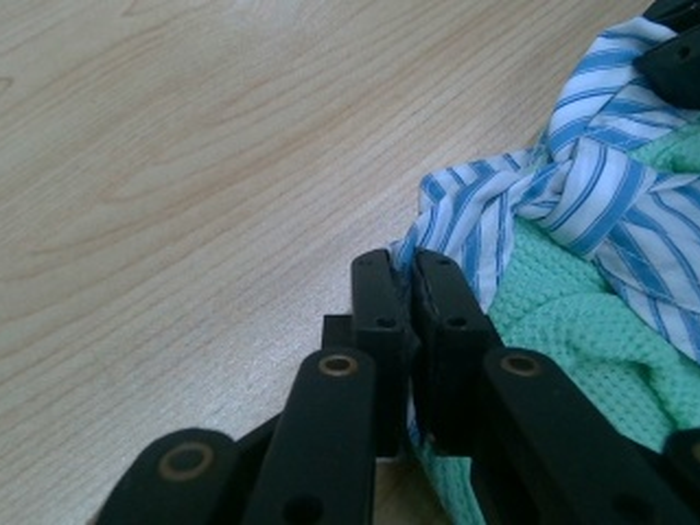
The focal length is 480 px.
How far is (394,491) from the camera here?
104 millimetres

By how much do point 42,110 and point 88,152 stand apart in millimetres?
20

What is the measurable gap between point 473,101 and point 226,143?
0.238 ft

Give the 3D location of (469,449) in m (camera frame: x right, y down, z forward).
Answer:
(0.019, 0.030, 0.077)

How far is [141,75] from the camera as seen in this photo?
0.137 metres

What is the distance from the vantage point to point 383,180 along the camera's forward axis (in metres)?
0.130

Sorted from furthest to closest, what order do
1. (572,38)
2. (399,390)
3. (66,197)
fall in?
(572,38), (66,197), (399,390)

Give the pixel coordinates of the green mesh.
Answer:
[587,340]

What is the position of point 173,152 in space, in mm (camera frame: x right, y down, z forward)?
(-48, -30, 129)

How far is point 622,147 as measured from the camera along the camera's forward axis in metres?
0.112

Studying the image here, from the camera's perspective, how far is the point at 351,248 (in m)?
0.123

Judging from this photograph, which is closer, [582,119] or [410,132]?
[582,119]

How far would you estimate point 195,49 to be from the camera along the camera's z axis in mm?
141

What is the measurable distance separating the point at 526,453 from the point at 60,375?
0.340ft

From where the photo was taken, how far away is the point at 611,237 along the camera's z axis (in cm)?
9.7

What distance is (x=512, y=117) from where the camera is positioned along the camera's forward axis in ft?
0.453

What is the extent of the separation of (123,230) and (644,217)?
12.1 cm

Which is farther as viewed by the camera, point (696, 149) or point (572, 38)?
point (572, 38)
